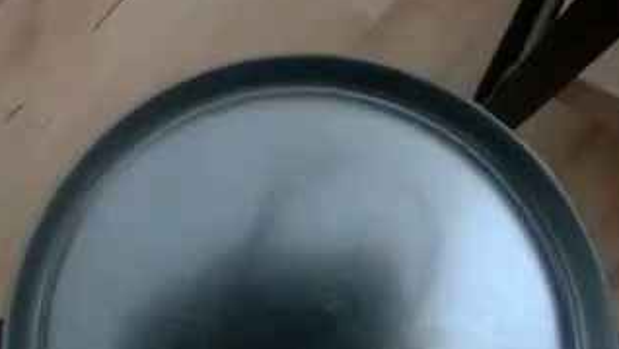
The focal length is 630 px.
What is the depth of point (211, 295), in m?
0.076
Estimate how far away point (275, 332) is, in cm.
7.5
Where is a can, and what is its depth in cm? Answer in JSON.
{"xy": [314, 322], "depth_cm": 7.5}
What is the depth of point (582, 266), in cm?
7.4
